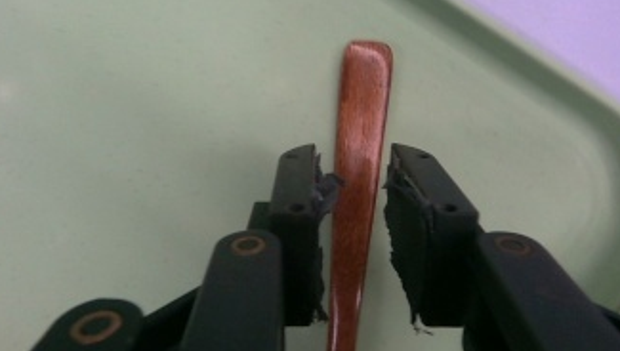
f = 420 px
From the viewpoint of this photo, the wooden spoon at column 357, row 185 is 5.3 in away.
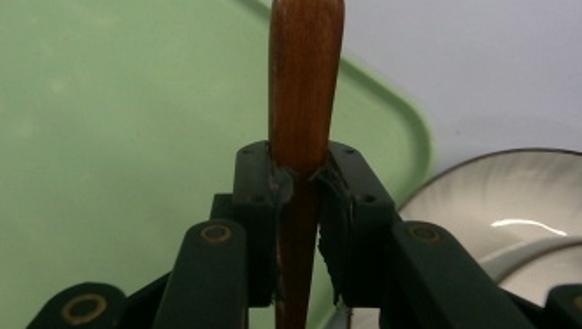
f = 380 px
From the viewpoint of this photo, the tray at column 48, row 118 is 8.5 in away.
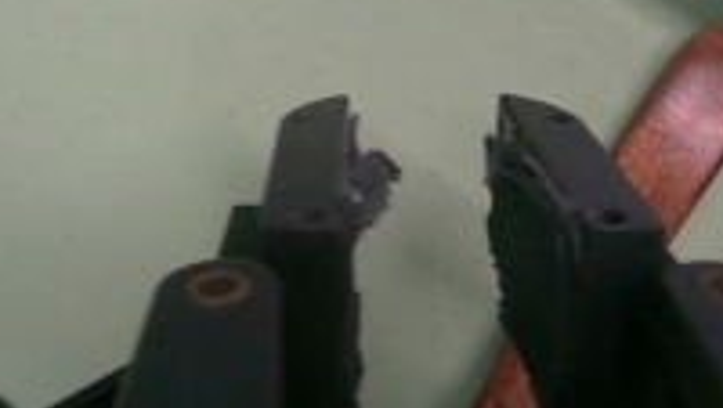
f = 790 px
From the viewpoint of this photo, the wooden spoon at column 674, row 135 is 5.1 in away.
